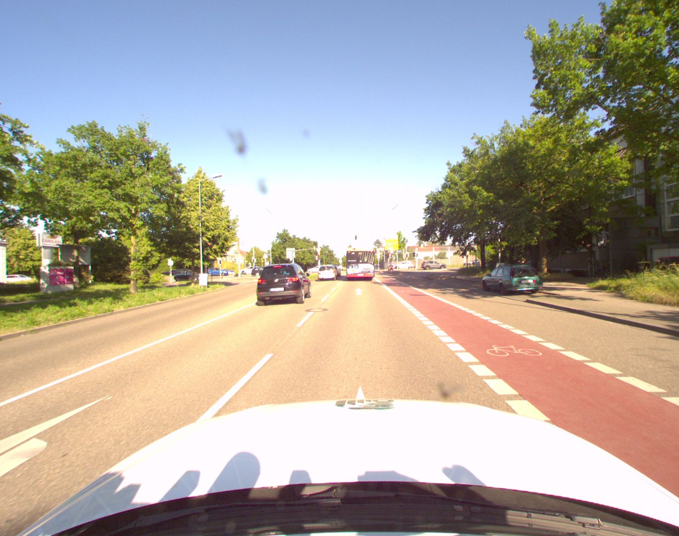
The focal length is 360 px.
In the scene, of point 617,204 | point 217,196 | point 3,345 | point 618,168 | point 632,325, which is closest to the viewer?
point 632,325

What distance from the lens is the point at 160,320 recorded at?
12.1m

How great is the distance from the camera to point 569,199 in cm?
2299

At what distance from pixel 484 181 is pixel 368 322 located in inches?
636

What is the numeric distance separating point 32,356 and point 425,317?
8931mm

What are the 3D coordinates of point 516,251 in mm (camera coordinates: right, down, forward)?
(14571, -1298, 28571)

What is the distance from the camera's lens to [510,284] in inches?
631

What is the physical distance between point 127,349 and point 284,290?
22.1ft

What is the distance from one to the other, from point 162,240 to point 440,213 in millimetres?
24565

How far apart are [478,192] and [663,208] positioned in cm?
1351

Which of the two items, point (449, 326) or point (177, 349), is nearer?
point (177, 349)

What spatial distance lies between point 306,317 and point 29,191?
30.3 ft

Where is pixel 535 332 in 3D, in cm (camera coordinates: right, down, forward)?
(429, 139, 762)

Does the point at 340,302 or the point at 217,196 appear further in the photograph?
the point at 217,196

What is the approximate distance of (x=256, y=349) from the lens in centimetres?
693

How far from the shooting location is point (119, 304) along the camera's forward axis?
16.4 metres

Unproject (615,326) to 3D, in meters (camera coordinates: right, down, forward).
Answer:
(6.59, 1.38, 8.21)

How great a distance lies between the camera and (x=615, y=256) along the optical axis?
888 inches

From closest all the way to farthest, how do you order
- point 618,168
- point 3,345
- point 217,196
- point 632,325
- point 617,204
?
point 632,325
point 3,345
point 618,168
point 617,204
point 217,196

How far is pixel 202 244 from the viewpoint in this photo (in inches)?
1136

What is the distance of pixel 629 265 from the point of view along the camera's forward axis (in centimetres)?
2251

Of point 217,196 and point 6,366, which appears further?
point 217,196

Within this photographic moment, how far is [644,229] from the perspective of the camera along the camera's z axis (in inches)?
796
